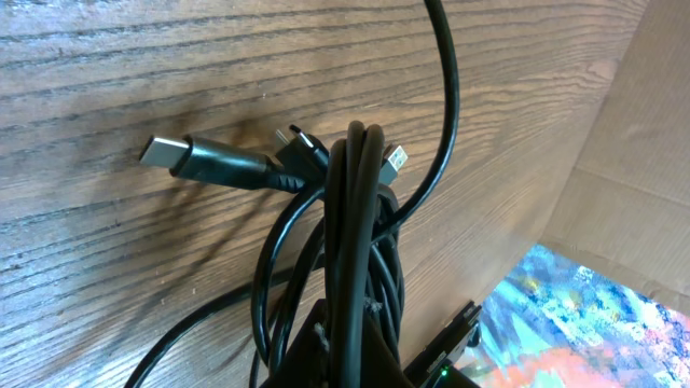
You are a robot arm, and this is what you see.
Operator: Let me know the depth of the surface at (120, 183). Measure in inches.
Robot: The depth is 4.3 in.
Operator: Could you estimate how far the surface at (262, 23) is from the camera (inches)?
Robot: 4.8 in from the camera.
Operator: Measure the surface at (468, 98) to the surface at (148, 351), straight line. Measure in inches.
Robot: Roughly 9.9 in in a straight line.
